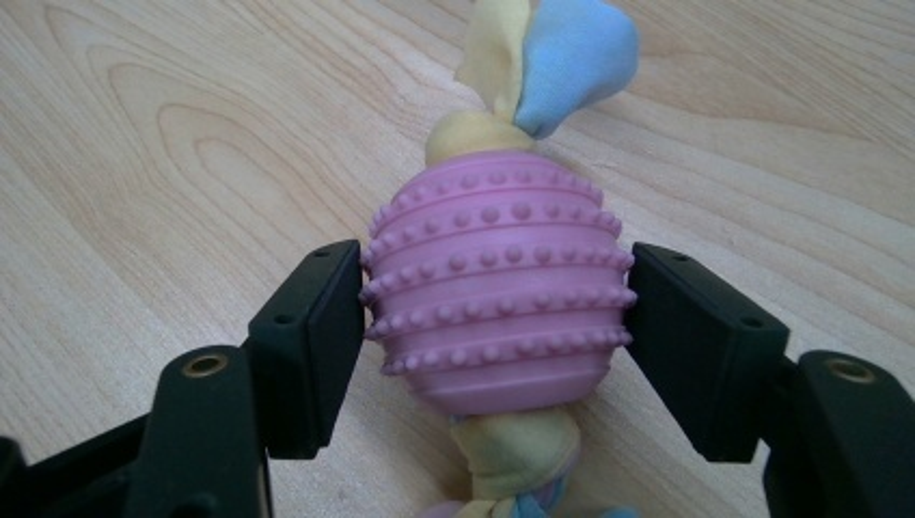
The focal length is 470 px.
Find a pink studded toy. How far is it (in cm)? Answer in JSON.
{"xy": [497, 296], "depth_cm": 7.1}
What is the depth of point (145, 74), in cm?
16.7
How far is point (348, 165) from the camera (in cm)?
14.8
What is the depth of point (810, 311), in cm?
12.4
